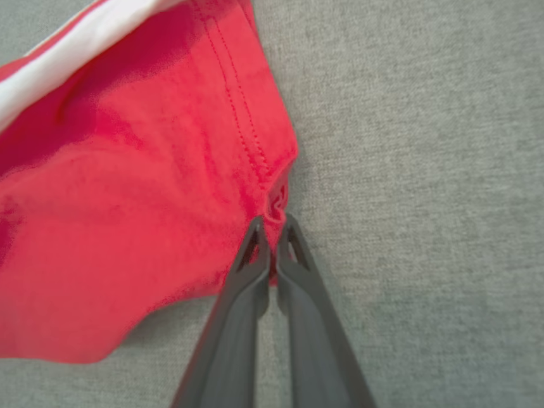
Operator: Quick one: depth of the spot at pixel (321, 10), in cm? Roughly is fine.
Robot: 13 cm
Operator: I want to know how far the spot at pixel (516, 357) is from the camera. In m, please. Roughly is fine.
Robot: 0.09 m
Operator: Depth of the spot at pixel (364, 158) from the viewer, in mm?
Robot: 111 mm
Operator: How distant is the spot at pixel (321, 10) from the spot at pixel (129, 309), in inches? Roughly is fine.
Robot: 6 in
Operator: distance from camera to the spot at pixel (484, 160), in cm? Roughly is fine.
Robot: 10 cm
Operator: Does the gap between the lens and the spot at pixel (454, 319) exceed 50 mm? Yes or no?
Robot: yes
